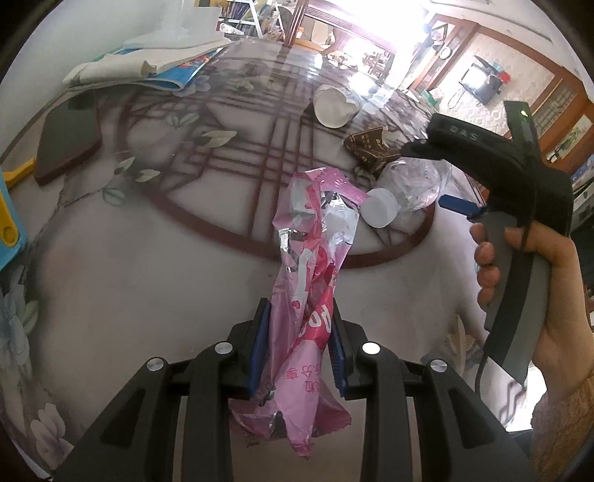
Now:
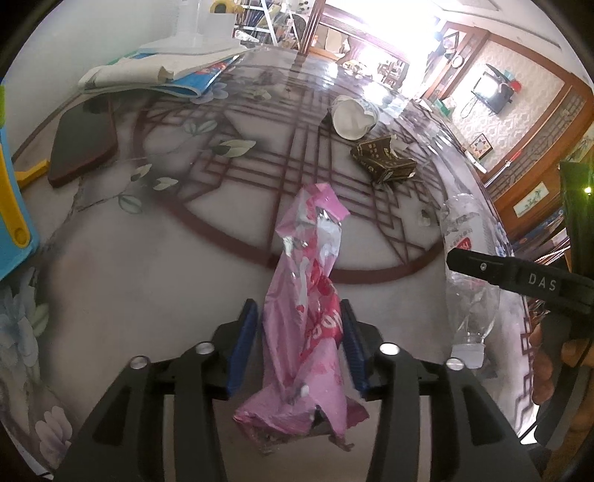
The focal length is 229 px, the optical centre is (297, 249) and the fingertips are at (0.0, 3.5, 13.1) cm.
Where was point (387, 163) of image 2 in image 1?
[379, 153]
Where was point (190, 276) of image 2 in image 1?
[173, 266]
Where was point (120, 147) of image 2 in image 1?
[104, 141]
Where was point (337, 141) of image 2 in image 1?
[319, 129]
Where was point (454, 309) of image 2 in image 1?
[441, 293]
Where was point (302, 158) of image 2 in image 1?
[283, 146]
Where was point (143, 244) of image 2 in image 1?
[127, 236]
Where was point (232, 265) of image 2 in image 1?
[215, 253]
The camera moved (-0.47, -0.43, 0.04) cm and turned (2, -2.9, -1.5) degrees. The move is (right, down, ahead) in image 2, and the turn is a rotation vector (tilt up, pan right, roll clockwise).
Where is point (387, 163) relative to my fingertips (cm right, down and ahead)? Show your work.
In image 1: (379, 153)
Lens distortion: too large to triangulate
Depth by eye: about 21.4 cm
Right of the camera: about 9.4 cm
Down from the camera: about -9.0 cm
From the fingertips = (right, down, depth) - fingertips = (9.4, -9.0, 21.4) - (0.0, 3.5, 13.1) = (9.4, -12.5, 8.3) cm
If I closed now, would that point be between the fingertips? no
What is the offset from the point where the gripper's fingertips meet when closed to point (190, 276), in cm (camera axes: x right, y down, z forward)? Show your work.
In image 1: (173, 266)
Lens distortion: too large to triangulate
Depth by eye: about 12.5 cm
Right of the camera: about -6.4 cm
Down from the camera: about 1.6 cm
From the fingertips = (right, down, depth) - fingertips = (-6.4, 1.6, 12.5) - (0.0, 3.5, 13.1) = (-6.4, -1.9, -0.6) cm
If I closed now, would that point be between the fingertips? no
